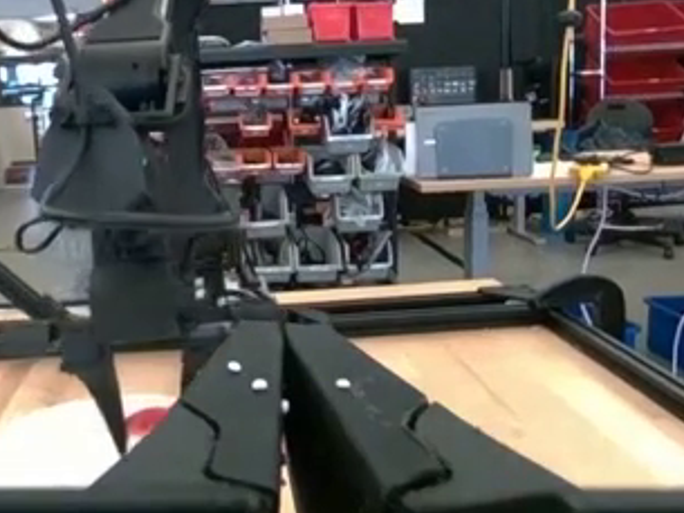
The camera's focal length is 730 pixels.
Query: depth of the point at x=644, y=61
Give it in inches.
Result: 145.7 inches
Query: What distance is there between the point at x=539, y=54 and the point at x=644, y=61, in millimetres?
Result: 465 millimetres
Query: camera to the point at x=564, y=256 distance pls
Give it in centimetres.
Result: 367.3 centimetres
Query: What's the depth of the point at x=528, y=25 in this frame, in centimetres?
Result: 375.9 centimetres
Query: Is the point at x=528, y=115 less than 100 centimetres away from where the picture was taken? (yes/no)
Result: no
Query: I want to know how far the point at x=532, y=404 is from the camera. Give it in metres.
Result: 0.624 metres
